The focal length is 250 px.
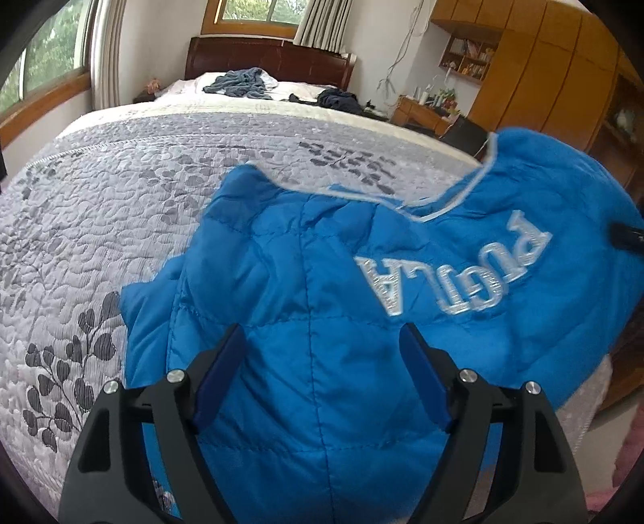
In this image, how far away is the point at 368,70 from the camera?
2.23 meters

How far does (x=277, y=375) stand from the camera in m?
0.12

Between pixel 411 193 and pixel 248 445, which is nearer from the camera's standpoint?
pixel 248 445

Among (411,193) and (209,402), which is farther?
(411,193)

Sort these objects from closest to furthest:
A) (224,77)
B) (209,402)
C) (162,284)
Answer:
1. (209,402)
2. (162,284)
3. (224,77)

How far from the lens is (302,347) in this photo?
12.6cm

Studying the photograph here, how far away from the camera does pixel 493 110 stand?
4.389ft

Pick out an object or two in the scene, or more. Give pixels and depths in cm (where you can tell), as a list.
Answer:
- grey leaf-print bedspread [100, 225]
- blue quilted jacket [322, 290]: 14.8 cm

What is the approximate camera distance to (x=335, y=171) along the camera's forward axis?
0.36 metres

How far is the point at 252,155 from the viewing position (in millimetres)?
343

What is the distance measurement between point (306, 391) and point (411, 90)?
11.614 feet

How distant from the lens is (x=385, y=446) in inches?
3.92

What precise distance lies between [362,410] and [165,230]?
0.23 m

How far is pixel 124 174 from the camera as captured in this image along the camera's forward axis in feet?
0.81

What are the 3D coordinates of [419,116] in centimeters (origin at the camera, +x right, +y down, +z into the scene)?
(105.9, -168.7, 223.3)

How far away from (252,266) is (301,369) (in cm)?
6.9

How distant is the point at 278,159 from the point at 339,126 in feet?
0.86

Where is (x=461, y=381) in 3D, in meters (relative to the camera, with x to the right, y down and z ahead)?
(0.047, 0.038, 0.069)
